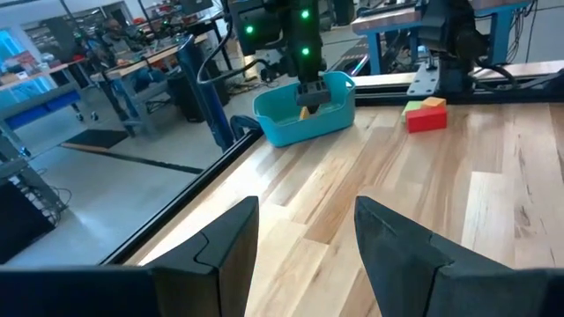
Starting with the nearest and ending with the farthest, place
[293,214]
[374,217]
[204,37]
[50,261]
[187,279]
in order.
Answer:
[187,279] → [374,217] → [293,214] → [50,261] → [204,37]

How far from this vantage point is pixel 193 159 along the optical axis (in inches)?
106.47

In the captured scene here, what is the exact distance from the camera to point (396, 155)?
17.95 inches

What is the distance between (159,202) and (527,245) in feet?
7.579

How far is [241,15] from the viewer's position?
395 millimetres

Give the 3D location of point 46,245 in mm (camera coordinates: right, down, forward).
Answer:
(-1827, 649, 2172)

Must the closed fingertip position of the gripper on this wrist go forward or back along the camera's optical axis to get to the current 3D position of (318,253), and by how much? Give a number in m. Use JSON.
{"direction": "forward", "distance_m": 0.231}

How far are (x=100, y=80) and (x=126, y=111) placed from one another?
458 millimetres

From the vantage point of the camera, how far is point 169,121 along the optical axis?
384.6 centimetres

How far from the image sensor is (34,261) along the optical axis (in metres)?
2.044

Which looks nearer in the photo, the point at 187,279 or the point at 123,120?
the point at 187,279

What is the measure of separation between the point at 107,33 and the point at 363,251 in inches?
166.24

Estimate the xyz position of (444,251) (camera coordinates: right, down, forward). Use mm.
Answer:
(37, 21, 65)

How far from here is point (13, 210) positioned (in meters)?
2.217

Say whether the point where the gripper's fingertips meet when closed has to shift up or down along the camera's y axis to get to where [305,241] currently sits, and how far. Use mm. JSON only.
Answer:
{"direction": "down", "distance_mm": 83}

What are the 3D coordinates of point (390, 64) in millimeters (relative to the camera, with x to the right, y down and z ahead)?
(701, -632, 1866)

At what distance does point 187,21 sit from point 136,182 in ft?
7.916

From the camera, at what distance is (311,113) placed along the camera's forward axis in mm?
565

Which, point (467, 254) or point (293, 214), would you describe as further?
point (293, 214)

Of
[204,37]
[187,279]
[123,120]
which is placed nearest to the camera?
[187,279]

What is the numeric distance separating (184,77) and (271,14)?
10.445ft

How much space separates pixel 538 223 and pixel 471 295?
13.27 inches

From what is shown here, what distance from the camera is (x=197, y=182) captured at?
0.529 m

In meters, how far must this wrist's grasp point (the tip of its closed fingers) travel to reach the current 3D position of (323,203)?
0.307

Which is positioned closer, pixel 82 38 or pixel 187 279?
pixel 187 279

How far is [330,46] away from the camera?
4527 mm

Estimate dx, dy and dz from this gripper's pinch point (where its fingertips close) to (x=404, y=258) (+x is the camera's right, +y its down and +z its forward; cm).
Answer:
(2.0, 0.5, -3.8)
